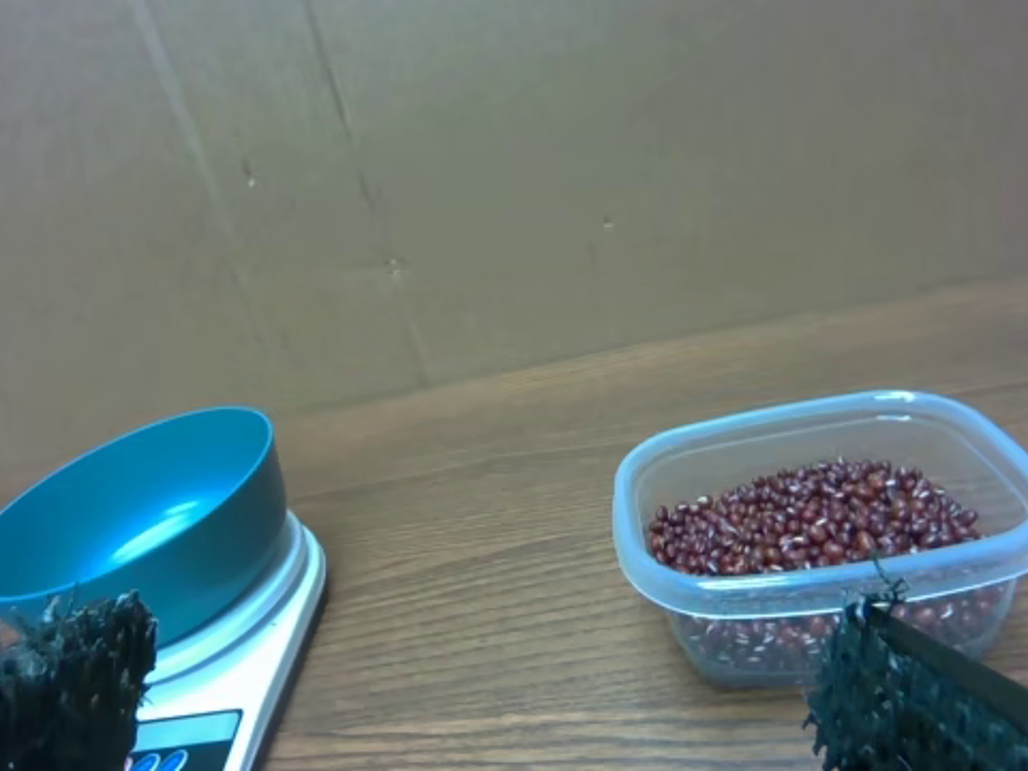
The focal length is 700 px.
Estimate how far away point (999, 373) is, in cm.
44.0
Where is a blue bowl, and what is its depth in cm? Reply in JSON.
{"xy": [155, 517], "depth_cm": 44.7}
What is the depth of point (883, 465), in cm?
32.2
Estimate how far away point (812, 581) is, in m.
0.24
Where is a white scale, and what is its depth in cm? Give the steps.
Location: (223, 675)
Opposite edges: (192, 633), (294, 677)
Span in pixels = √((294 - 192)² + (677 - 633)²) = 111 px
Physical span ≈ 5.7 cm
Depth = focal length · physical span / span in pixels = 700 · 5.7 / 111 = 35.9 cm
